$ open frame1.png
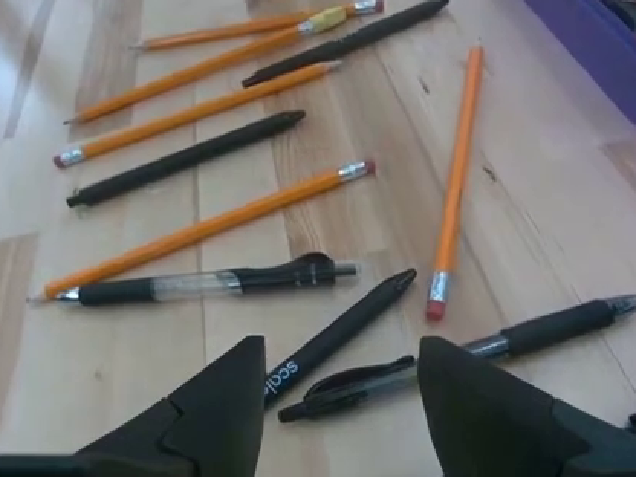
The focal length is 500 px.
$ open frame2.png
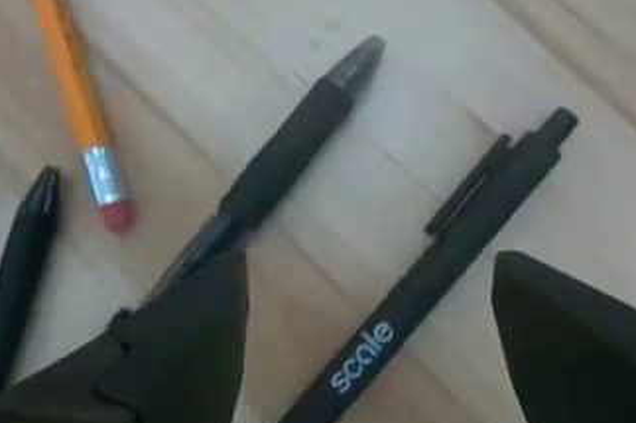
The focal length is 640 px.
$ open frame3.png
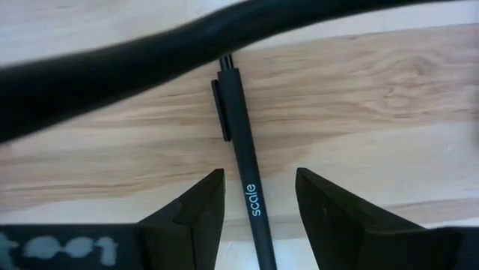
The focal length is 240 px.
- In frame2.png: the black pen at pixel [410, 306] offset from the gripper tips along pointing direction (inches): 1.1
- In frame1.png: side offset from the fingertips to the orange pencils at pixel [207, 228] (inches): left by 2.2
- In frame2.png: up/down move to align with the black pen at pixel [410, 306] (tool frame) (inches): down by 0.9
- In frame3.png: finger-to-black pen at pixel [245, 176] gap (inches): 0.6
